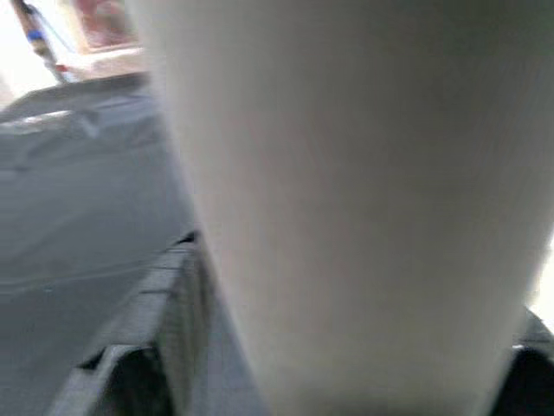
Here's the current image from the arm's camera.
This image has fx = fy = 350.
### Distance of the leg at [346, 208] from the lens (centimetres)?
4.1 centimetres

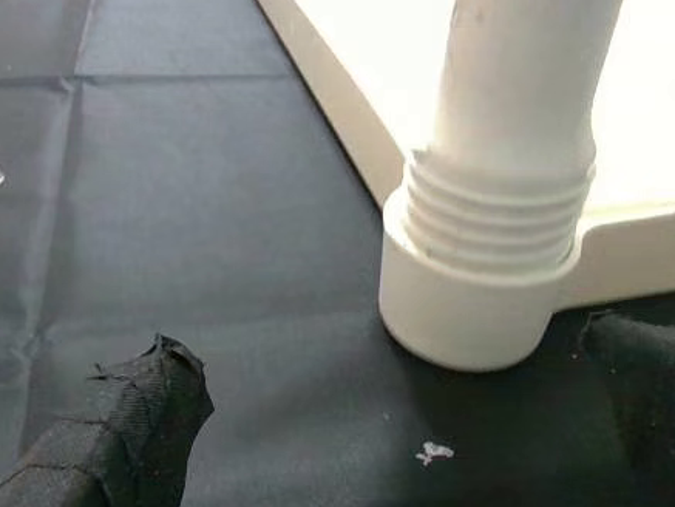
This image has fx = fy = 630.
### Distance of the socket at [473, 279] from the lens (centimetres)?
16.7 centimetres

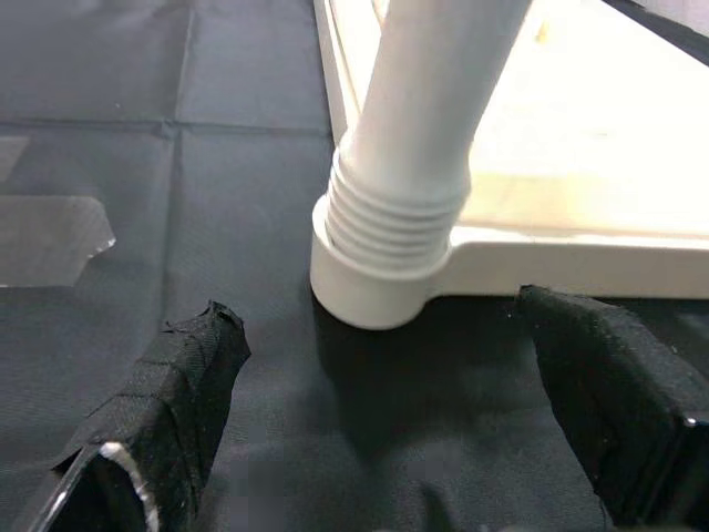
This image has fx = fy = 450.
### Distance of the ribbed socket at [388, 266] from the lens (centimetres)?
14.5 centimetres

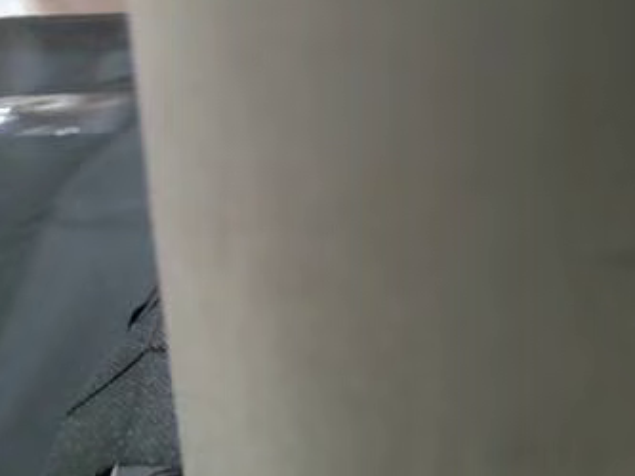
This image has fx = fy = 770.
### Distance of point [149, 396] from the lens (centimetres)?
7.0 centimetres

